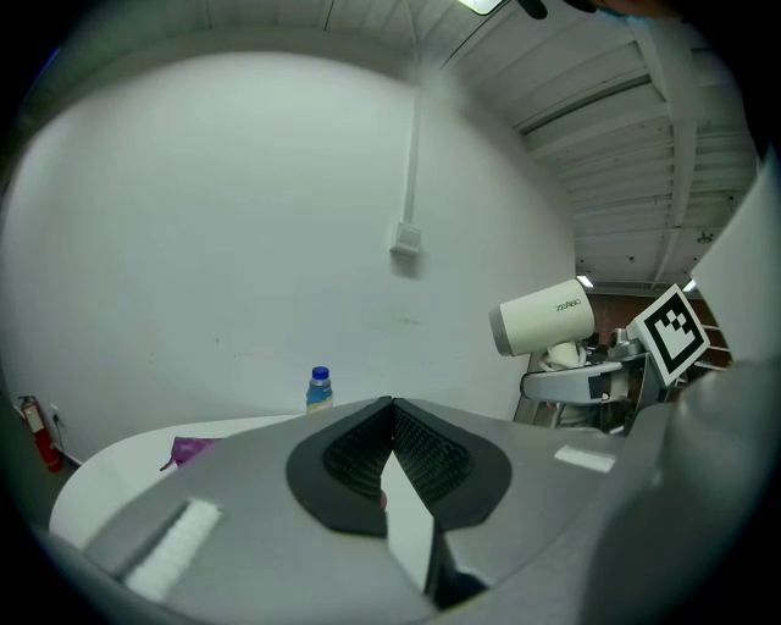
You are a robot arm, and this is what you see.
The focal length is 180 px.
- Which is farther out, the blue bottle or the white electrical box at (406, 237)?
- the white electrical box
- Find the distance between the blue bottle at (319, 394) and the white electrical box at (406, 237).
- approximately 51.4 cm
